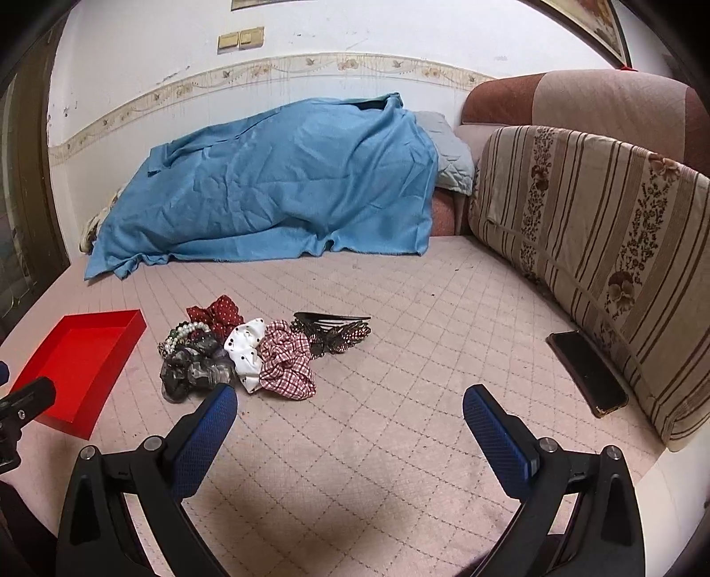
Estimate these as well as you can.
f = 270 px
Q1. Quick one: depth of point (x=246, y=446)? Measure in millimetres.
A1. 223 millimetres

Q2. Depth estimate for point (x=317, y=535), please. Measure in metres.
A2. 0.156 metres

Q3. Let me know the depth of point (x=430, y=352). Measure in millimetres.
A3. 334 millimetres

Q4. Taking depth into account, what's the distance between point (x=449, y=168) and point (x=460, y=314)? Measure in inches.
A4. 16.4 inches

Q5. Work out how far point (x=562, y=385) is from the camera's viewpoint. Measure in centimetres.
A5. 26.4 centimetres

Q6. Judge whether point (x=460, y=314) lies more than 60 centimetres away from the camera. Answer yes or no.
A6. No

